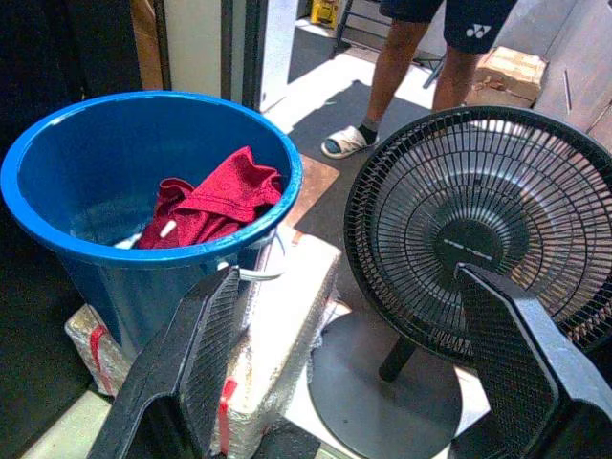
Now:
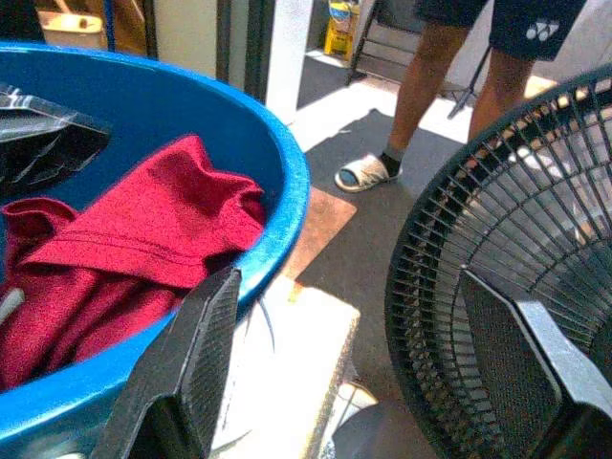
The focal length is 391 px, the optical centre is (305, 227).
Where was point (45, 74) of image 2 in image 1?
[153, 110]
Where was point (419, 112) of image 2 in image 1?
[392, 89]
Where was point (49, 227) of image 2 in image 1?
[180, 192]
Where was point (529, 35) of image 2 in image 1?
[468, 34]
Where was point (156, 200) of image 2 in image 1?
[229, 181]
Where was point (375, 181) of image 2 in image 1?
[355, 148]
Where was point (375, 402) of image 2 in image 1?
[350, 311]
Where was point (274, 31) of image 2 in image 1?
[268, 24]
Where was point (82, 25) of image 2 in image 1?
hidden
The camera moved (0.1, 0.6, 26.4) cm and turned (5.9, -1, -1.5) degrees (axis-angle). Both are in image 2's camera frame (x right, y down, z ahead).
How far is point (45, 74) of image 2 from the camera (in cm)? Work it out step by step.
Same point in image 1: (153, 110)
Lens distortion: small
Corrected for the turn = (153, 110) rotated by (-5.9, 1, 1.5) degrees = (167, 150)
Shift in x = 167 - 45 = 122 px
Pixels from centre = 167 - 305 = -138 px
Depth = (focal length * move right - pixels from centre * move ahead) / shift = (391 * 0.1 - (-138) * 26.4) / 122 = (39.1 - (-3643.2)) / 122 = 3682.3 / 122 = 30.2 cm
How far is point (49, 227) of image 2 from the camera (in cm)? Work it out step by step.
Same point in image 1: (180, 192)
Lens distortion: small
Corrected for the turn = (180, 192) rotated by (-5.9, 1, 1.5) degrees = (188, 229)
Shift in x = 188 - 49 = 139 px
Pixels from centre = 188 - 305 = -117 px
Depth = (focal length * move right - pixels from centre * move ahead) / shift = (391 * 0.1 - (-117) * 26.4) / 139 = (39.1 - (-3088.8)) / 139 = 3127.9 / 139 = 22.5 cm
